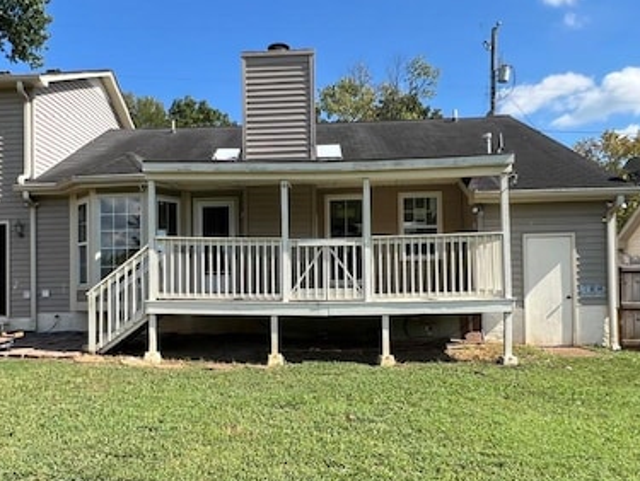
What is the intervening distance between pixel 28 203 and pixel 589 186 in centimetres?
1044

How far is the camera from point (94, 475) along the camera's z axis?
4185 mm

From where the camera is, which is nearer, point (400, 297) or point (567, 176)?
point (400, 297)

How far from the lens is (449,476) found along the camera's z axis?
171 inches

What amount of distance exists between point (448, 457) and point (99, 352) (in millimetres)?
6317

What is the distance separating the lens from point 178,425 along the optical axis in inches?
216

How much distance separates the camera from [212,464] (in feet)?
14.6

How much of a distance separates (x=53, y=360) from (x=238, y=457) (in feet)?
17.0

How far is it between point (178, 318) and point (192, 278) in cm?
225

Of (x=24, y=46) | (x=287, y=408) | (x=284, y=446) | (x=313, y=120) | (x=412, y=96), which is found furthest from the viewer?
(x=412, y=96)

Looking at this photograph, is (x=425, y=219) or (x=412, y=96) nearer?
(x=425, y=219)

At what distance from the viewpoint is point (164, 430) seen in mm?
5328

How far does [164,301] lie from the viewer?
360 inches

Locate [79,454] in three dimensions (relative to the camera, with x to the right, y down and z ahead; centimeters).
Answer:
(-194, 172, 461)

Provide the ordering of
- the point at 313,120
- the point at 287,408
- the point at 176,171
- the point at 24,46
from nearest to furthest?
the point at 287,408 → the point at 176,171 → the point at 313,120 → the point at 24,46

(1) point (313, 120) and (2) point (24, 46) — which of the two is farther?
(2) point (24, 46)

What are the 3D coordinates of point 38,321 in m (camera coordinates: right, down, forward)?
(-5.61, 1.61, 11.54)

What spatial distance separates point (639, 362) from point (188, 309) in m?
6.83

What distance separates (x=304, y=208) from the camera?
11953mm

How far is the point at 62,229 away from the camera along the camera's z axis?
38.6 ft

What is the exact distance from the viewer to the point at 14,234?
38.4 ft

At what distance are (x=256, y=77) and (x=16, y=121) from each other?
5068mm

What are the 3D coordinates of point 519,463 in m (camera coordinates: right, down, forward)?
(1.52, 1.72, 4.67)
